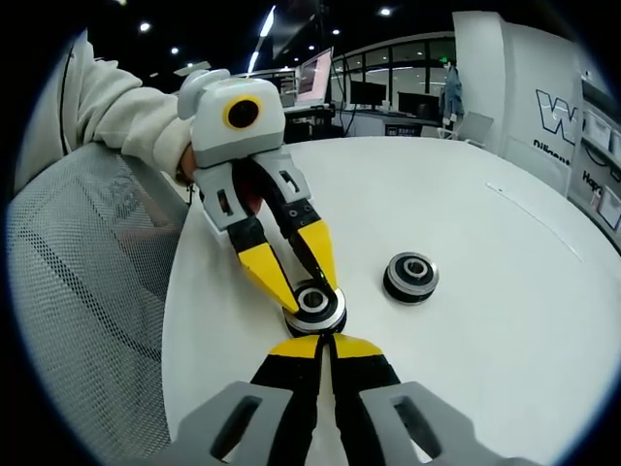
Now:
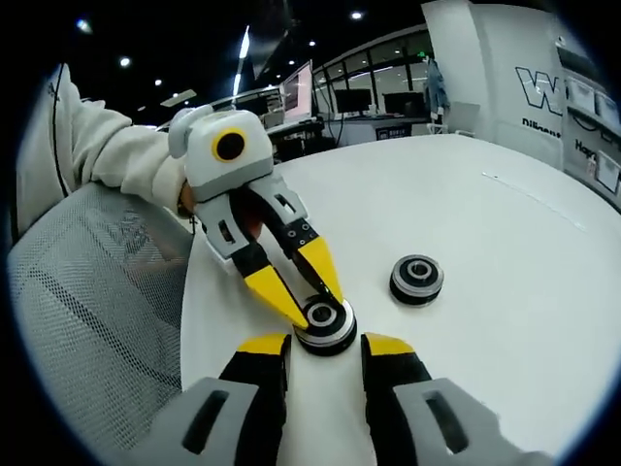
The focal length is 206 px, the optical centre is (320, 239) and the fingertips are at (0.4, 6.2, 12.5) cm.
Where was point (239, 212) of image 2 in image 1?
[240, 183]
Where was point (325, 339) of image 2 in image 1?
[314, 326]
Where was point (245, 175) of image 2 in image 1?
[252, 146]
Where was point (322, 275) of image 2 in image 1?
[319, 259]
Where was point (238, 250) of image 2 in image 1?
[234, 223]
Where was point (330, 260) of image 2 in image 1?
[329, 246]
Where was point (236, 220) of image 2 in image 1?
[236, 192]
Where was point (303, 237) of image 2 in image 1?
[304, 218]
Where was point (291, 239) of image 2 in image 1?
[292, 218]
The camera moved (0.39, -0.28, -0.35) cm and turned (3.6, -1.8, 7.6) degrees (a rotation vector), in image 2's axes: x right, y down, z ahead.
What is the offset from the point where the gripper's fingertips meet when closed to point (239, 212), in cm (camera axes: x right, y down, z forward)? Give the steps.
Match in image 1: (240, 183)
Lens distortion: small
Corrected for the turn = (240, 183) rotated by (-3.6, 1.8, -7.6) degrees = (243, 208)
Shift in x = 243 - 239 = 4 px, too small to triangulate
Depth by eye: about 15.6 cm
Right of the camera: about -6.5 cm
Down from the camera: about -2.2 cm
From the fingertips = (right, down, depth) - fingertips = (-6.5, -2.2, 15.6) - (0.4, 6.2, 12.5) = (-6.9, -8.4, 3.1) cm
Would closing now pinch that exact spot? no
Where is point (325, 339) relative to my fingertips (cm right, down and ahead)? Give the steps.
Match in image 1: (314, 326)
Lens distortion: small
Corrected for the turn = (314, 326) rotated by (-3.6, 1.8, -7.6) degrees = (333, 341)
Shift in x = 333 - 325 = 8 px, too small to triangulate
Depth by eye: about 11.6 cm
Right of the camera: about 0.3 cm
Down from the camera: about 6.2 cm
From the fingertips = (right, down, depth) - fingertips = (0.3, 6.2, 11.6) - (0.4, 6.2, 12.5) = (-0.1, 0.0, -0.9) cm
Would closing now pinch that exact spot? yes
